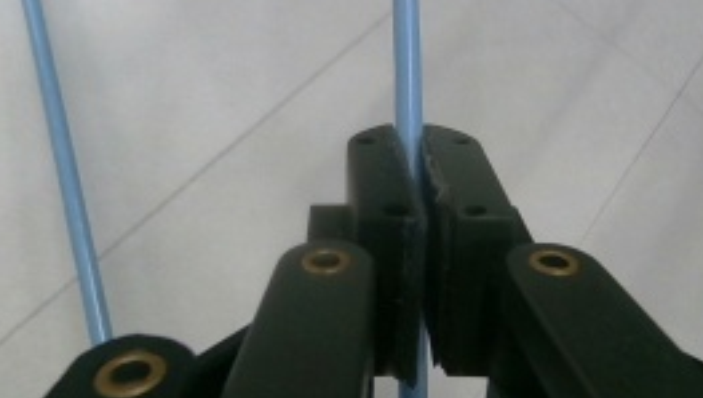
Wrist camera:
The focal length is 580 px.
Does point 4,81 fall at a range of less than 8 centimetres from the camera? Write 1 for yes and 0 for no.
0
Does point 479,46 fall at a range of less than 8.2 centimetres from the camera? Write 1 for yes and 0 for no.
0
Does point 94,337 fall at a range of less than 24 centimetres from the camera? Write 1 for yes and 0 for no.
1
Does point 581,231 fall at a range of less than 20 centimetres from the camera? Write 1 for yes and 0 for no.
1
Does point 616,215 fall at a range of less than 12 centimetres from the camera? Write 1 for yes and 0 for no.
0
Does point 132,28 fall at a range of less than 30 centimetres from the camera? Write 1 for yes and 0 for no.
1
